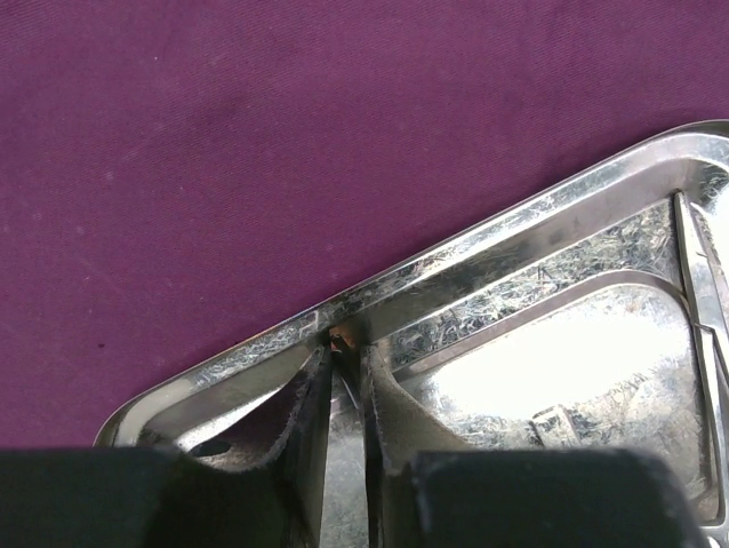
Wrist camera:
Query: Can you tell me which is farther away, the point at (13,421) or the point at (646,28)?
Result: The point at (13,421)
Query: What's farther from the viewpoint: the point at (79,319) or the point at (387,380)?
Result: The point at (79,319)
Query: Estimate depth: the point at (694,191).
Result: 13.2 cm
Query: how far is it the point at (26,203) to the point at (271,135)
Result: 8.5 cm
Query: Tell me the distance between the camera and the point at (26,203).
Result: 14.6 cm
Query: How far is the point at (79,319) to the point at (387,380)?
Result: 11.4 cm
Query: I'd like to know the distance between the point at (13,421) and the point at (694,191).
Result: 24.6 cm
